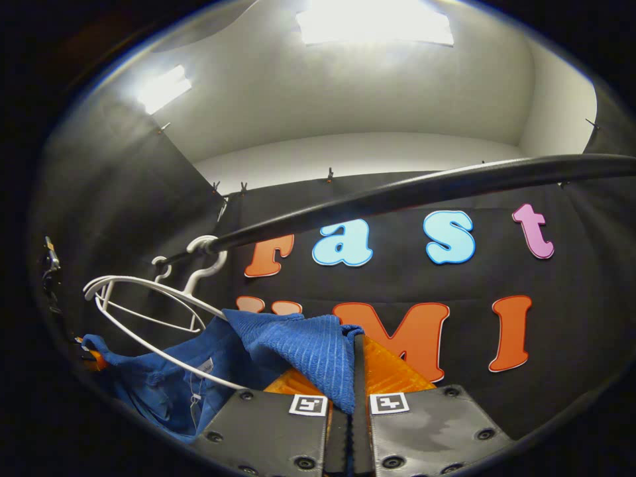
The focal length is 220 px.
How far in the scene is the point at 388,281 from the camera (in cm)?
62.9

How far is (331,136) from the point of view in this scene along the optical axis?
1837 mm

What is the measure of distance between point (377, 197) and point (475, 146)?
2049 mm

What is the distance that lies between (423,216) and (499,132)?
1.806 meters

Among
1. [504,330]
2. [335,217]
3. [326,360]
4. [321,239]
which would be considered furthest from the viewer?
[321,239]

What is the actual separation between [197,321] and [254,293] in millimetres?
257

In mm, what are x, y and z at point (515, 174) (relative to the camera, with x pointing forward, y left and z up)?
(71, -103, 41)

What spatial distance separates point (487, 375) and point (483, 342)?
14.0 cm

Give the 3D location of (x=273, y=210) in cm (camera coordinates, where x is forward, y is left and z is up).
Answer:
(99.2, 21.2, 15.1)

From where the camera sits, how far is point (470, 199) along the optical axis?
2.334 ft

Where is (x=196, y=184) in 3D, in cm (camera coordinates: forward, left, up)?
(98.9, 67.0, 33.0)

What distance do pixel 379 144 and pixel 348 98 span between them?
564 mm

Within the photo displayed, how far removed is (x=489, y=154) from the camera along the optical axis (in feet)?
4.159

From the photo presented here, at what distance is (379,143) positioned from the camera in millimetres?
1596

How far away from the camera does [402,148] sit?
1.495 m

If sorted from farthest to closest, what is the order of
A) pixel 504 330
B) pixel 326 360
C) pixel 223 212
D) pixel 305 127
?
pixel 305 127, pixel 223 212, pixel 504 330, pixel 326 360

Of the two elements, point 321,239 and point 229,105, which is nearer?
point 321,239

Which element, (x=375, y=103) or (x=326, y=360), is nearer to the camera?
(x=326, y=360)

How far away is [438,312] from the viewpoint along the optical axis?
0.527 metres

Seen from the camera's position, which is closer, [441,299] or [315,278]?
[441,299]

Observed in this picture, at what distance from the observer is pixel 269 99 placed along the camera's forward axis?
4.993 feet

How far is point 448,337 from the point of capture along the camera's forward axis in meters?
0.475

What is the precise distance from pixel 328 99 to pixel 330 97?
0.086 ft
